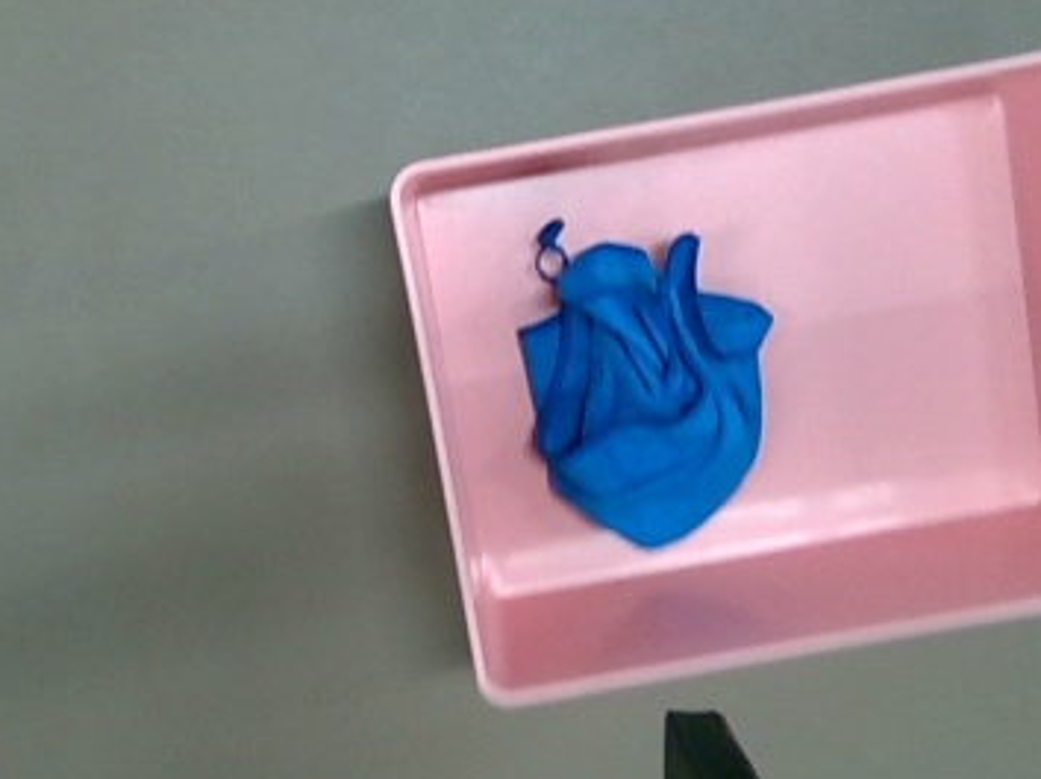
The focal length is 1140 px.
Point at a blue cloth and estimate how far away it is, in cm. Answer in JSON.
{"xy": [642, 368], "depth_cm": 54.7}
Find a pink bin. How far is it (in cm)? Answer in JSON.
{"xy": [948, 245], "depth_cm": 57.7}
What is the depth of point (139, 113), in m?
0.567
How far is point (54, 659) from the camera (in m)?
0.604
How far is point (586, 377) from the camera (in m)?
0.563
